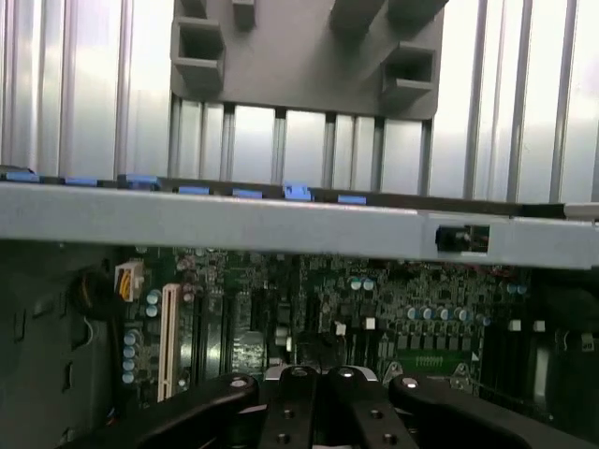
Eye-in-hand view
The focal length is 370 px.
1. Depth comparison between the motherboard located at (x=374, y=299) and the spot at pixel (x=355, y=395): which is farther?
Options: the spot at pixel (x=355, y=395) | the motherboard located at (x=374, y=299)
the motherboard located at (x=374, y=299)
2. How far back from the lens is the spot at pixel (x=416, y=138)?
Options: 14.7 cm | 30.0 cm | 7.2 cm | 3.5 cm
30.0 cm
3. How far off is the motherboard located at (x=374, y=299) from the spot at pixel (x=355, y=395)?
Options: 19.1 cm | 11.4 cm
19.1 cm
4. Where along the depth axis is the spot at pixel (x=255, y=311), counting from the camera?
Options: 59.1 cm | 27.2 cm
27.2 cm
